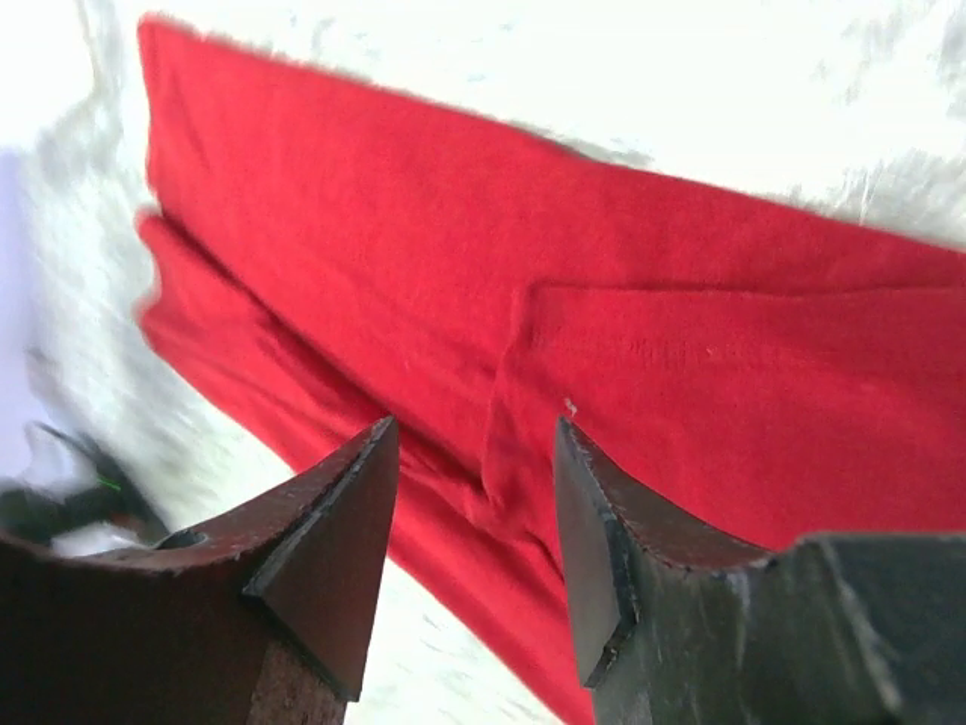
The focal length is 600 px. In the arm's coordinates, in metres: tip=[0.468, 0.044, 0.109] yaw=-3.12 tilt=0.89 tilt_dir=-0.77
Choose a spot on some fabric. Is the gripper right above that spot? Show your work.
Fabric: at (373, 252)
Spot straight below the gripper: (639, 358)
Gap right in the picture ≈ -0.149 m
Gap up in the picture ≈ 0.026 m
Picture right, in the arm's axes = (cos(yaw), sin(yaw)) = (cos(-3.12), sin(-3.12)) = (-1.000, -0.022)
Picture up, in the arm's axes = (-sin(yaw), cos(yaw)) = (0.022, -1.000)
Move = gap right · picture right + gap up · picture up = -0.149 · (-1.000, -0.022) + 0.026 · (0.022, -1.000) = (0.150, -0.023) m
New position = tip + move = (0.468, 0.044) + (0.150, -0.023) = (0.618, 0.021) m
Length of the move = √(0.150² + (-0.023)²) = 0.152 m
Lined up (within 0.02 m)? 0.152 ≥ 0.02, so no
